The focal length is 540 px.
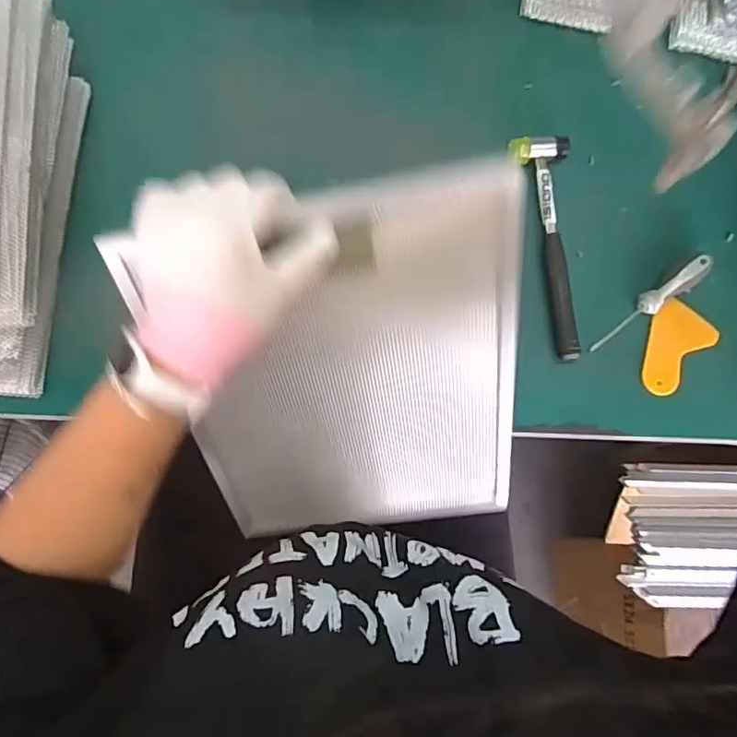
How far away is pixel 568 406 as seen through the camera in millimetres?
680

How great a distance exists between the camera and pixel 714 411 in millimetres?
635

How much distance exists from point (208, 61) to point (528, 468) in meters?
0.95

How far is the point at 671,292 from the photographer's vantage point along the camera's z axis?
1.906 ft

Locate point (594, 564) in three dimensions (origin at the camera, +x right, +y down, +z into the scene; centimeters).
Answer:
(37.6, 33.2, 90.5)

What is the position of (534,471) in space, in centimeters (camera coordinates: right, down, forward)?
(35.8, 23.2, 118.4)

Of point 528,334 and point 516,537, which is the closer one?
point 528,334

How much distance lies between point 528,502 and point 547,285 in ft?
2.42

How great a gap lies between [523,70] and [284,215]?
45.3 centimetres

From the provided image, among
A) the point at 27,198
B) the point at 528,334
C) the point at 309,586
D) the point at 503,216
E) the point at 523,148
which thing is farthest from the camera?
the point at 528,334

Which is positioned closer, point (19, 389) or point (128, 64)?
point (19, 389)

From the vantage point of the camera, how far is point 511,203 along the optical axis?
364 millimetres

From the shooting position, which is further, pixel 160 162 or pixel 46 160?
pixel 160 162

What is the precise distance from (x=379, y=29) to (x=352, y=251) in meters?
0.44

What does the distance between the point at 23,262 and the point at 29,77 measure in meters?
0.17

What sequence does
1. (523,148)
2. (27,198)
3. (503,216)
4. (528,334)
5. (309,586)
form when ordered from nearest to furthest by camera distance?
(309,586) → (503,216) → (27,198) → (523,148) → (528,334)

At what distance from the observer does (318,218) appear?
0.36 metres

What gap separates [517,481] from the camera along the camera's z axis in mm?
1193

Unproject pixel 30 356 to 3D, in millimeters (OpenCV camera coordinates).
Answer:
(-316, -9, 489)

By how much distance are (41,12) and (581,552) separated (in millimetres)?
1024

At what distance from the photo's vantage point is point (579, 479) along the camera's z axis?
3.780 feet

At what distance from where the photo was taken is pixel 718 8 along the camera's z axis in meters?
0.66

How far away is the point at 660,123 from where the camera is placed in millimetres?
287
